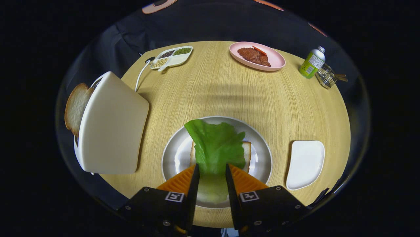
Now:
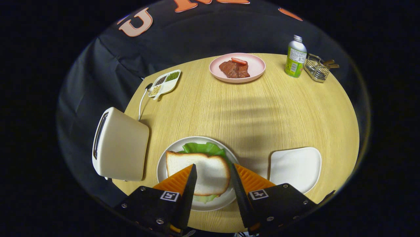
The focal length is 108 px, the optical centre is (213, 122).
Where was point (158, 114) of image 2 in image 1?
[162, 87]
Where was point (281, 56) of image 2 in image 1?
[296, 57]
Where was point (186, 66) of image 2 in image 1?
[199, 44]
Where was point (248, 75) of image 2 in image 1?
[269, 65]
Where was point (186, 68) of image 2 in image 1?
[199, 46]
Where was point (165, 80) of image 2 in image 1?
[173, 54]
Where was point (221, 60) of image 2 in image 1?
[240, 45]
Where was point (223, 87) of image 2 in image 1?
[244, 70]
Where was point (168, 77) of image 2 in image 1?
[177, 51]
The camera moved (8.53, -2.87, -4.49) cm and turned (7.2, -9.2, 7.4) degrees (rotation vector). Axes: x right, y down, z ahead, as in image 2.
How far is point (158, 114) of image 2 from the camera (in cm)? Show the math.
Same point in image 1: (162, 87)
Lens distortion: too large to triangulate
Estimated depth: about 35.9 cm
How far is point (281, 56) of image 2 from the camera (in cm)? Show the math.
Same point in image 1: (296, 57)
Lens distortion: too large to triangulate
Estimated depth: about 36.6 cm
